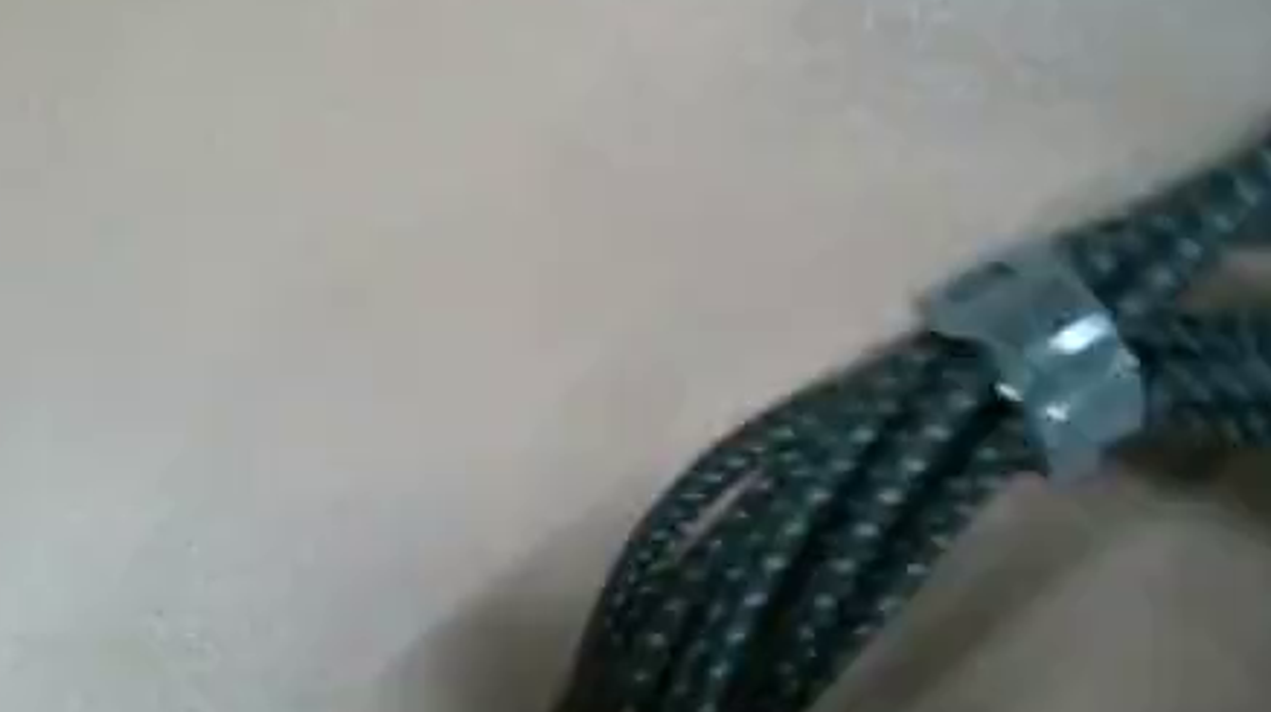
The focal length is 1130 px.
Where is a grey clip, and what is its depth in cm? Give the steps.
Position in the image: (1068, 370)
Edges: (976, 267), (1119, 443)
Apparent span = sqrt((1119 - 976)^2 + (443 - 267)^2) = 227 px
Actual span ≈ 2.5 cm
Distance = focal length * actual span / apparent span = 1130 * 2.5 / 227 = 12.4 cm
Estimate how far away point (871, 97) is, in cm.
13.0
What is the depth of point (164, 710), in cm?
15.0
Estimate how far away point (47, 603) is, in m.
0.150
